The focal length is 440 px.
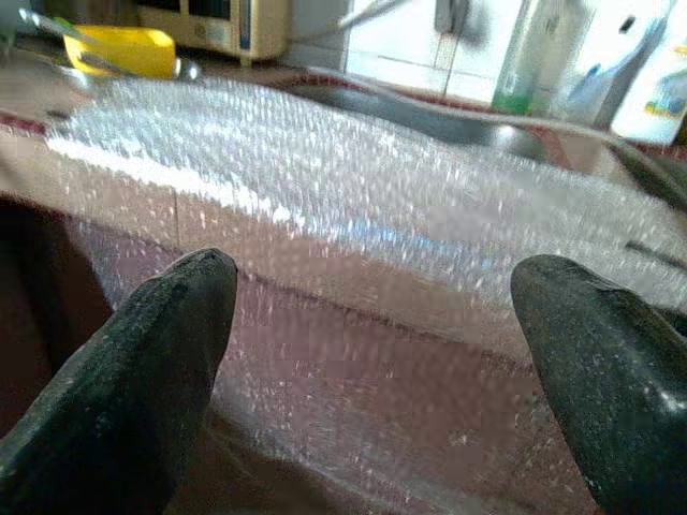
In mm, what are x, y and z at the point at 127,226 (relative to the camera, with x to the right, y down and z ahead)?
(-180, -19, 362)

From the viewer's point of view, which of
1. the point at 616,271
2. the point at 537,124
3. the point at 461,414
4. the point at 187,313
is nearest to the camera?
the point at 187,313

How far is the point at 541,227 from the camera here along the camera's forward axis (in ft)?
0.926

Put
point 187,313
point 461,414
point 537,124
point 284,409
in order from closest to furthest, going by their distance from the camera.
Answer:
point 187,313 < point 461,414 < point 284,409 < point 537,124

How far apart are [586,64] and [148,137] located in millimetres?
622

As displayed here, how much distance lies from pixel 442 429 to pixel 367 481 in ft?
0.557

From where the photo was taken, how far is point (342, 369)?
0.360m

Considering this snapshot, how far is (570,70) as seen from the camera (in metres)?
0.681

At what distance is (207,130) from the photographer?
0.355m

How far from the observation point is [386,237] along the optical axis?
27.2 centimetres

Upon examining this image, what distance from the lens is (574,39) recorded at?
26.08 inches

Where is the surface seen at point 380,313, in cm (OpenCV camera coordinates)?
(2.8, 4.5, 30.2)

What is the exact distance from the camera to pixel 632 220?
31.7 centimetres

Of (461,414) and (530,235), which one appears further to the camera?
(461,414)

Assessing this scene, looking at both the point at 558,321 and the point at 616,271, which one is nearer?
the point at 558,321

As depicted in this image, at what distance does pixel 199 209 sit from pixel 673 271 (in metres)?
0.315

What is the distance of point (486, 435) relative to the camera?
0.331m

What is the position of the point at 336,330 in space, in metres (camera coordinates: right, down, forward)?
(-0.003, 0.063, 0.334)

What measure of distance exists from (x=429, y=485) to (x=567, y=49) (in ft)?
2.154

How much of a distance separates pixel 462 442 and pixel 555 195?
211 mm

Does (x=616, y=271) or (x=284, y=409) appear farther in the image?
(x=284, y=409)

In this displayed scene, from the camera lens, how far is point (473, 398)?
0.315 m

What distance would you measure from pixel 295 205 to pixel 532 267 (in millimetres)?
210
